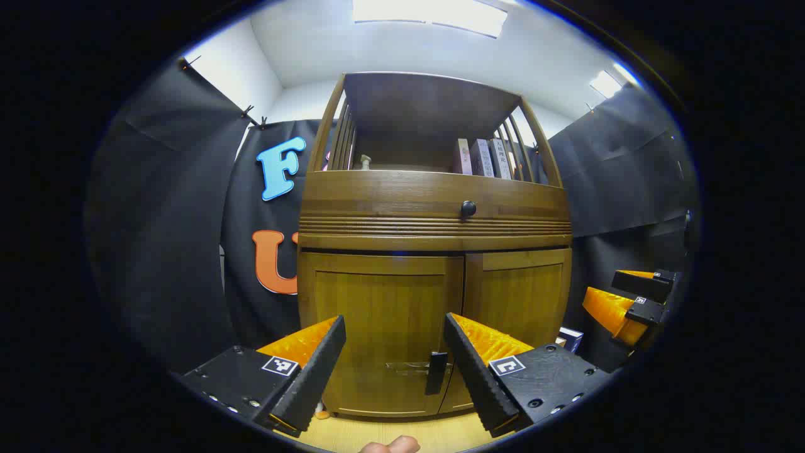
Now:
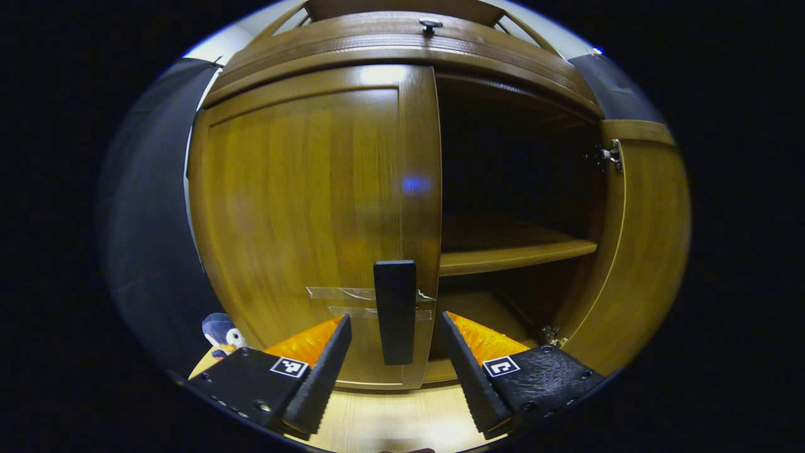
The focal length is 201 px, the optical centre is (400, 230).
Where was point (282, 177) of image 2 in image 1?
[383, 319]
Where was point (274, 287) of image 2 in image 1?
[364, 368]
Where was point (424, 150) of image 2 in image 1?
[456, 308]
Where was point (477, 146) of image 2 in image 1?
hidden
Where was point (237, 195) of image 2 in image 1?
[349, 323]
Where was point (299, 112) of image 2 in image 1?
[393, 286]
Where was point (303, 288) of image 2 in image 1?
[384, 368]
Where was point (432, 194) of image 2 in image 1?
hidden
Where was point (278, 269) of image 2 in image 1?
[371, 360]
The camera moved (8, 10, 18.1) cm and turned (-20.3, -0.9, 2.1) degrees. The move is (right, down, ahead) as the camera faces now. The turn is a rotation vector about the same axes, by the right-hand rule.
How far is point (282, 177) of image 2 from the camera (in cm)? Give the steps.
Same point in image 1: (383, 319)
Lens distortion: too large to triangulate
Depth ≈ 14.1 cm
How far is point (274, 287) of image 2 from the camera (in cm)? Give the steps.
Same point in image 1: (364, 368)
Lens distortion: too large to triangulate
Depth ≈ 17.1 cm
